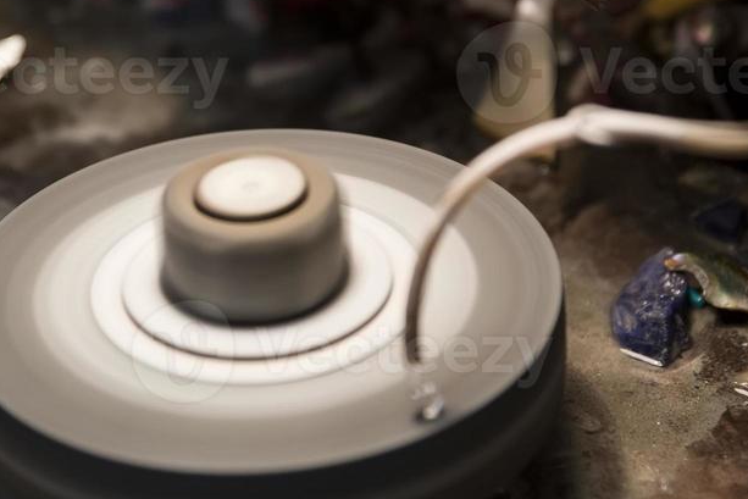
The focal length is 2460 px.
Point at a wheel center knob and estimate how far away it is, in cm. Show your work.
Location: (251, 236)
Endpoints: (162, 242), (342, 231)
Apparent span = √((342 - 162)² + (242 - 231)²) = 180 px
Actual span ≈ 4.3 cm
Distance from the camera = focal length × actual span / apparent span = 2460 × 4.3 / 180 = 58.8 cm
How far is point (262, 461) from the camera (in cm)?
55.1
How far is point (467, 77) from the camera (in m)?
0.787
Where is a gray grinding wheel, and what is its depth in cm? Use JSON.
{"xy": [256, 383], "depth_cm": 57.8}
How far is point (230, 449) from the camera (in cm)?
55.7
